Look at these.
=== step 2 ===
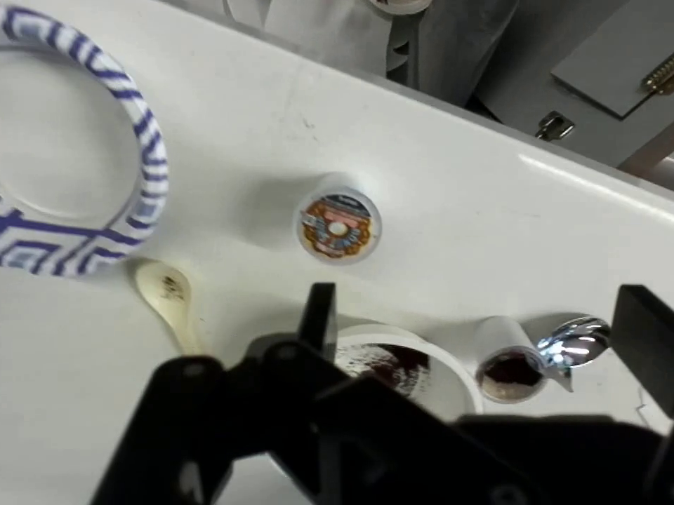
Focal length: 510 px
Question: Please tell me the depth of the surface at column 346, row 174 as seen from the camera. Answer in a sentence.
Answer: It's about 13.1 inches away.

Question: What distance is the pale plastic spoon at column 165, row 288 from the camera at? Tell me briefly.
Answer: 14.6 inches or so.

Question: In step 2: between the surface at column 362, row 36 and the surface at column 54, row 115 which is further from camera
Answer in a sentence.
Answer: It's the surface at column 362, row 36.

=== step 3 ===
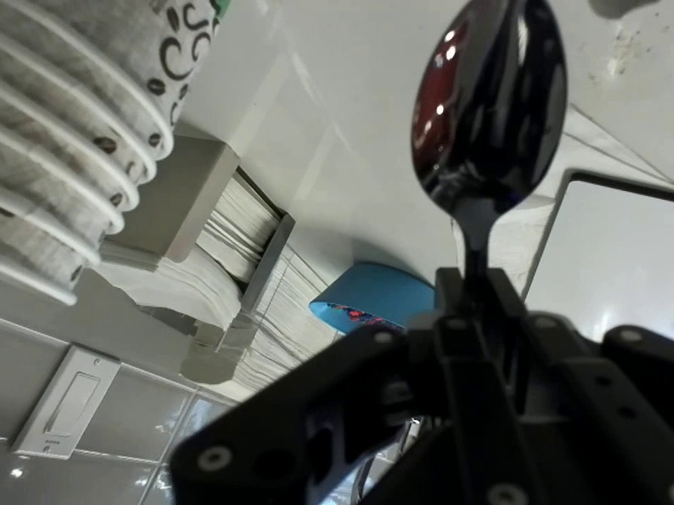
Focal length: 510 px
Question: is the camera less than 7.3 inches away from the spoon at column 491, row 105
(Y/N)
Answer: Y

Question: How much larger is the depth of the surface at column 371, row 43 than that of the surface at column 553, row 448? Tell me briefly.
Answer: Close to 7.3 inches.

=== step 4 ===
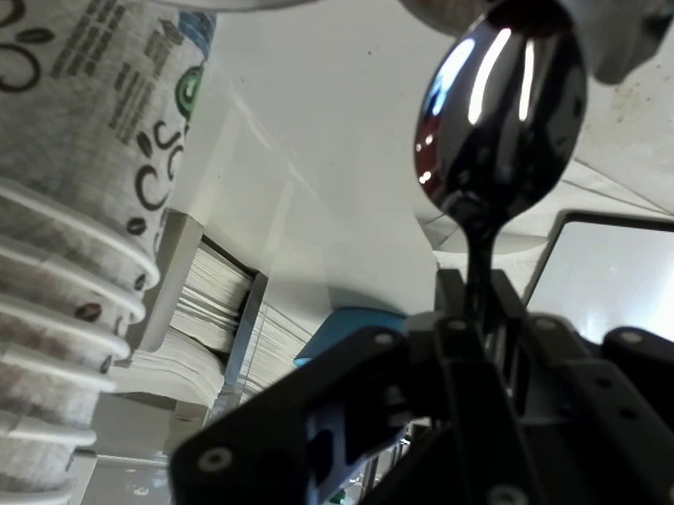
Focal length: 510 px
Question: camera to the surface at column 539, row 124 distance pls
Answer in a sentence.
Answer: The depth is 5.2 inches.

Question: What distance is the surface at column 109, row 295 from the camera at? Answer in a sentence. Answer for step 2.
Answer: I'd say 14.9 inches.

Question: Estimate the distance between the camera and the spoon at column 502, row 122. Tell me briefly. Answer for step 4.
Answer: About 5.3 inches.

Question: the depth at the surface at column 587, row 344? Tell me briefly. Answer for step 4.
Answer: Close to 5.0 inches.

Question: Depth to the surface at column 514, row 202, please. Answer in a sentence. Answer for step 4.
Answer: I'd say 5.8 inches.

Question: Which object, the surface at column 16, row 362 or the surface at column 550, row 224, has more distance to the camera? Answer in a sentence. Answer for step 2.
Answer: The surface at column 16, row 362, it's more distant.

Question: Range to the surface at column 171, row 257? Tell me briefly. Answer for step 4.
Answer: 16.0 inches from the camera.

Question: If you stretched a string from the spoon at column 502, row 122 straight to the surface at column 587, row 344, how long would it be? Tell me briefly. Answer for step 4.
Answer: Straight line: 2.4 inches.

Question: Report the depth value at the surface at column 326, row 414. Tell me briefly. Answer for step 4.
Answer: Around 3.9 inches.

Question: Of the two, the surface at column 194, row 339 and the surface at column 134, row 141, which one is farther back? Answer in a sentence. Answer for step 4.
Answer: The surface at column 194, row 339 is the more distant one.

